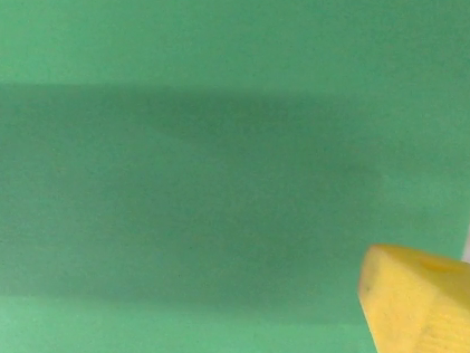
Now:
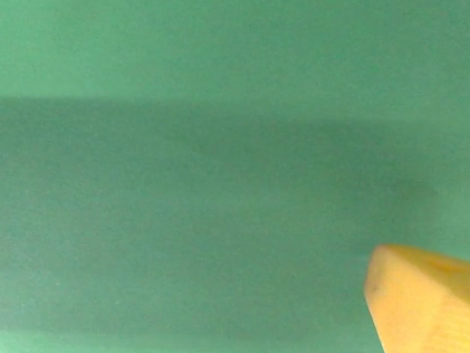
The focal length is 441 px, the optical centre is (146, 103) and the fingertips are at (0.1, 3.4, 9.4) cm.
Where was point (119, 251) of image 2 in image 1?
[117, 227]
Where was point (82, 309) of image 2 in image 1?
[84, 281]
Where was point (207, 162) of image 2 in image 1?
[191, 146]
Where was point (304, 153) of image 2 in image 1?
[271, 138]
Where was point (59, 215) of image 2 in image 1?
[65, 194]
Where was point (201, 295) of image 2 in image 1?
[188, 268]
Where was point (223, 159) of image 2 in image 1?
[205, 143]
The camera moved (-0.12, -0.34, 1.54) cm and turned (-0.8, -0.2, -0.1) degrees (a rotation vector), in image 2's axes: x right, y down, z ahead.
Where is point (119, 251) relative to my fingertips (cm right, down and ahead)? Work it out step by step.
Same point in image 1: (117, 227)
Lens distortion: small
Corrected for the turn = (117, 227) rotated by (0.8, 0.2, 0.1) degrees = (118, 220)
Parallax in y = 220 − 251 = -31 px
Pixels from centre = 220 − 103 = 117 px
Depth = (focal length × move down − pixels from centre × move ahead) ÷ parallax = (441 × (-0.34) − 117 × 1.54) ÷ (-31) = (-149.94 − 180.18) ÷ (-31) = -330.12 ÷ (-31) = 10.6 cm
Right of the camera = (x − centre x) × depth ÷ focal length = (119 − 146) × 10.6 ÷ 441 = -0.6 cm
Down from the camera = (y − centre y) × depth ÷ focal length = (251 − 103) × 10.6 ÷ 441 = 3.6 cm
From the fingertips = (right, down, depth) − fingertips = (-0.6, 3.6, 10.6) − (0.1, 3.4, 9.4) = (-0.7, 0.2, 1.2) cm
Between the fingers? maybe
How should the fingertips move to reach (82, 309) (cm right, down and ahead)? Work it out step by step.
Same point in image 1: (84, 281)
Lens distortion: small
Corrected for the turn = (84, 281) rotated by (0.8, 0.2, 0.1) degrees = (86, 274)
Parallax in y = 274 − 309 = -35 px
Pixels from centre = 274 − 103 = 171 px
Depth = (focal length × move down − pixels from centre × move ahead) ÷ parallax = (441 × (-0.34) − 171 × 1.54) ÷ (-35) = (-149.94 − 263.34) ÷ (-35) = -413.28 ÷ (-35) = 11.8 cm
Right of the camera = (x − centre x) × depth ÷ focal length = (82 − 146) × 11.8 ÷ 441 = -1.7 cm
Down from the camera = (y − centre y) × depth ÷ focal length = (309 − 103) × 11.8 ÷ 441 = 5.5 cm
From the fingertips = (right, down, depth) − fingertips = (-1.7, 5.5, 11.8) − (0.1, 3.4, 9.4) = (-1.8, 2.1, 2.4) cm
Between the fingers? no
